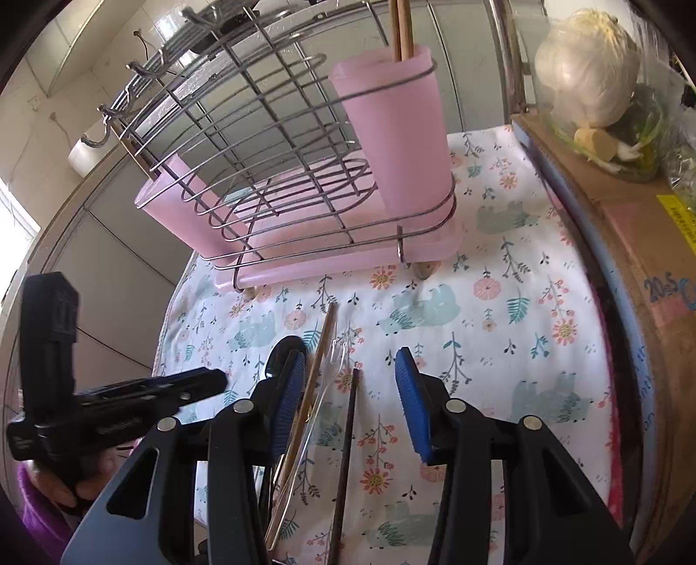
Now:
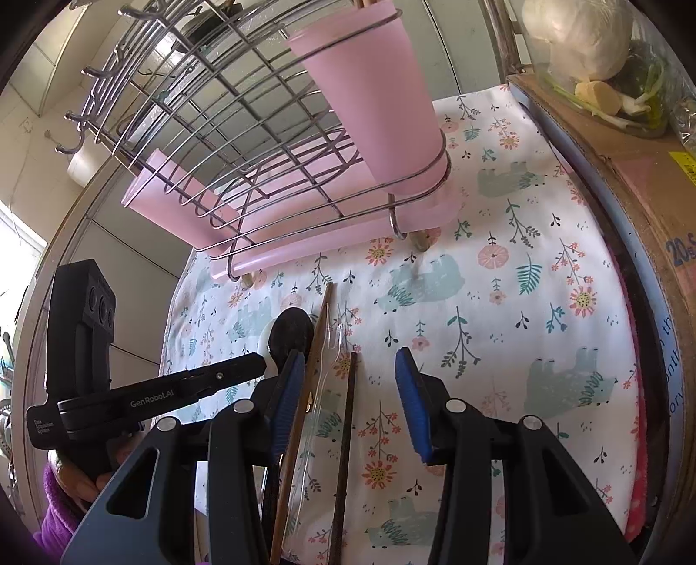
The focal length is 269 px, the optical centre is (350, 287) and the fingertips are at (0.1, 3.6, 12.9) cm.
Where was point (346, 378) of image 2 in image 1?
[347, 392]
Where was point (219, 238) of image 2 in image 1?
[228, 250]
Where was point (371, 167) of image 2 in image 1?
[385, 200]
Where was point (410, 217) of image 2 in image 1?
[416, 248]
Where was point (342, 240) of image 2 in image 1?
[350, 264]
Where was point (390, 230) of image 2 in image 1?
[396, 259]
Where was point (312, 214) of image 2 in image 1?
[325, 238]
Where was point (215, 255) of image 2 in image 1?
[221, 266]
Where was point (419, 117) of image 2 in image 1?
[434, 161]
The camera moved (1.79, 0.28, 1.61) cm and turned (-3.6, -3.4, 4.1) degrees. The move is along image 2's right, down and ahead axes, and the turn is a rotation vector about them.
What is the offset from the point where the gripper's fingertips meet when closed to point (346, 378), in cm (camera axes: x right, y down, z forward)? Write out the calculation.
In image 1: (347, 392)
Lens distortion: small
Without the rotation = (347, 392) rotated by (3.6, 3.4, -4.1) degrees = (370, 373)
Disparity in x = 370 - 346 = 24 px
Pixels from centre = 370 - 350 = 20 px
Depth = (focal length * move right - pixels from centre * move ahead) / disparity = (269 * 1.79 - 20 * 1.61) / 24 = (481.51 - 32.2) / 24 = 449.31 / 24 = 18.7 cm
Right of the camera: about -0.3 cm
Down from the camera: about 6.7 cm
From the fingertips = (right, down, depth) - fingertips = (-0.3, 6.7, 18.7) - (0.1, 3.6, 12.9) = (-0.4, 3.1, 5.8) cm
If I closed now, would that point be between the fingertips? no
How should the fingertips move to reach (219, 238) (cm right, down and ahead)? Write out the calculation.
In image 1: (228, 250)
Lens distortion: too large to triangulate
Depth by eye: about 24.4 cm
Right of the camera: about -13.1 cm
Down from the camera: about -4.9 cm
From the fingertips = (right, down, depth) - fingertips = (-13.1, -4.9, 24.4) - (0.1, 3.6, 12.9) = (-13.2, -8.5, 11.5) cm
If I closed now, would that point be between the fingertips? no
